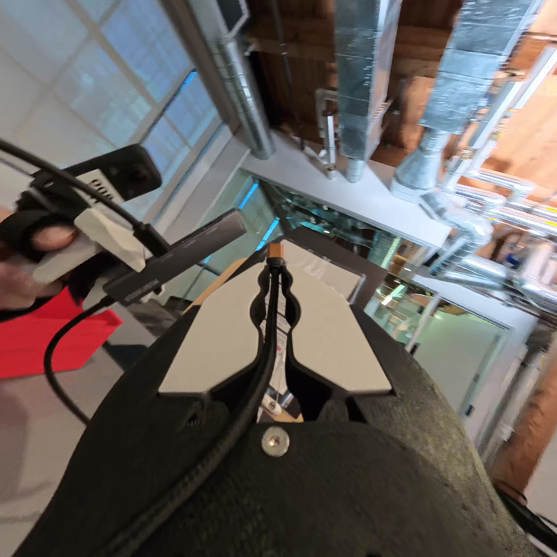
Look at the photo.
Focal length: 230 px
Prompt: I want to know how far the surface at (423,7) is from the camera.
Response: about 178.3 centimetres

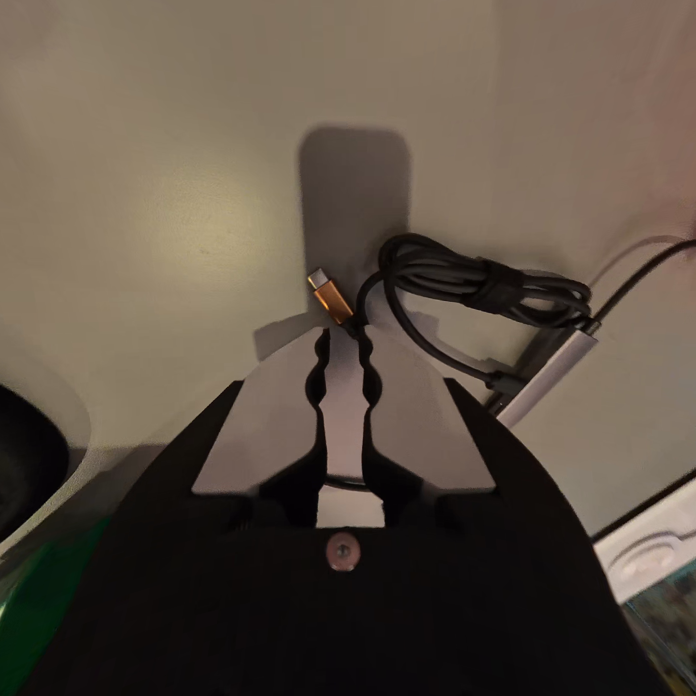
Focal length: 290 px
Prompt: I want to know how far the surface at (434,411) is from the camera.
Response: about 8.4 centimetres

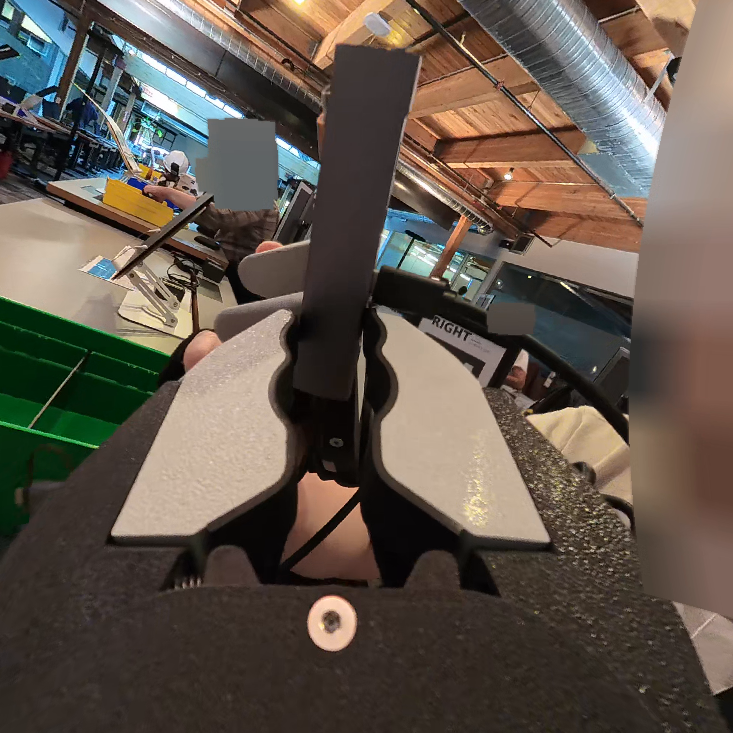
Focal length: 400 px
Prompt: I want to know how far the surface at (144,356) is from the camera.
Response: about 46.3 centimetres

